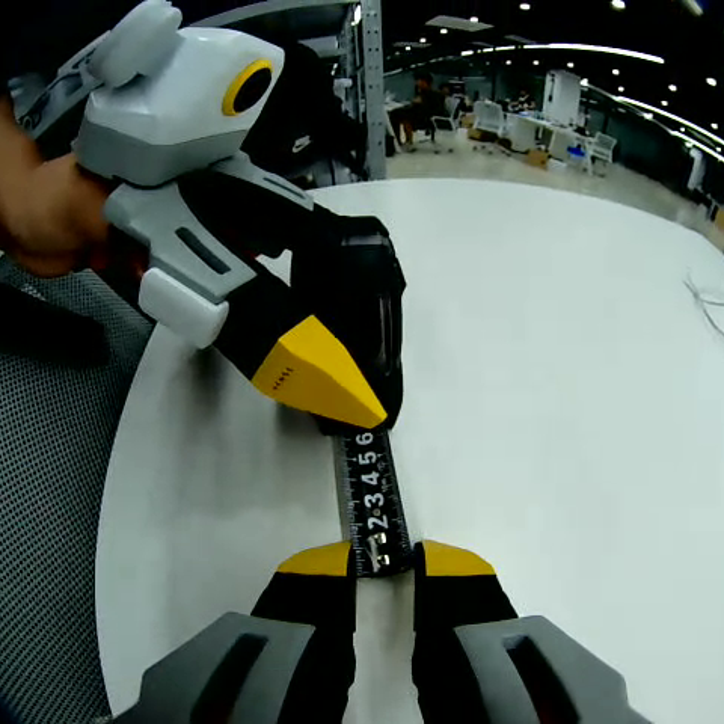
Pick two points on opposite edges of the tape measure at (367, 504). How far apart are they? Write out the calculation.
Actual size: about 2.4 cm
Edges: (343, 510), (401, 498)
Size in the image = sqrt((401 - 343)^2 + (510 - 498)^2) = 59 px
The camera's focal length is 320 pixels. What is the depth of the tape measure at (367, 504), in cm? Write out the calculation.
Distance = focal length * actual size / size in the image = 320 * 2.4 / 59 = 13.0 cm
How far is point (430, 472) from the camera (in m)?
0.147
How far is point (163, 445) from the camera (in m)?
0.158
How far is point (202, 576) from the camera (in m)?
0.114
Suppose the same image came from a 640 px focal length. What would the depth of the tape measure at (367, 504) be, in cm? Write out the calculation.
Distance = focal length * actual size / size in the image = 640 * 2.4 / 59 = 26.0 cm
